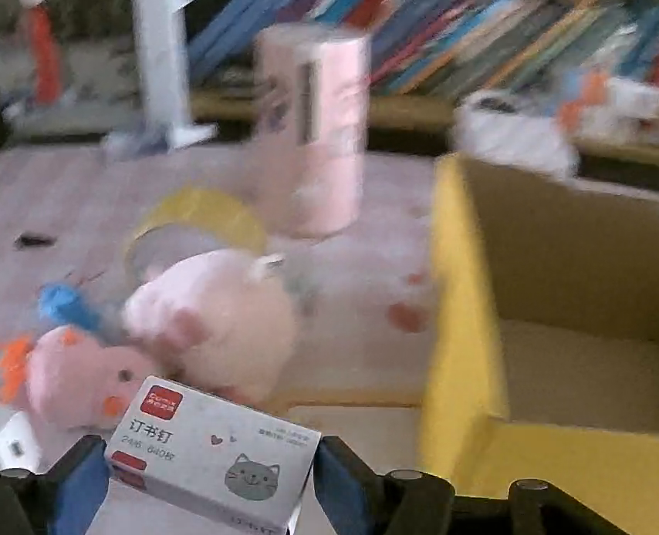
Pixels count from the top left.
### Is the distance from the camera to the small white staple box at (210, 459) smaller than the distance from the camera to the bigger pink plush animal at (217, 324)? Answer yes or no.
yes

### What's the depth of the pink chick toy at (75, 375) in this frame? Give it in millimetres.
Roughly 272 millimetres from the viewpoint.

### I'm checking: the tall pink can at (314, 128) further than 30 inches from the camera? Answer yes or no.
no

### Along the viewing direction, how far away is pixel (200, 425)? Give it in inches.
5.2 inches or so.

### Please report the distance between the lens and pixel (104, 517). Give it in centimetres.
Pixel (104, 517) sits about 24.8 centimetres away.

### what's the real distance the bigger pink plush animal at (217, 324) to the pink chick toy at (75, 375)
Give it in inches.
About 3.2 inches.

